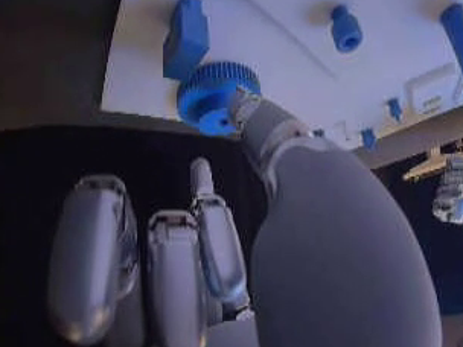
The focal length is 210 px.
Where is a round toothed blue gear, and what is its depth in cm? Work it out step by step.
Position in the image: (203, 99)
Edges: (195, 125), (237, 63)
Span in pixels = sqrt((237 - 195)^2 + (125 - 63)^2) = 75 px
Actual span: about 4.3 cm
Depth = focal length * actual span / span in pixels = 210 * 4.3 / 75 = 12.0 cm
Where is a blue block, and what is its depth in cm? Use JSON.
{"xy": [188, 40], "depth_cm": 6.5}
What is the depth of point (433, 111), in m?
0.205
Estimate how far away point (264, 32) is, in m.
0.094
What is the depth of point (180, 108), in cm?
12.5
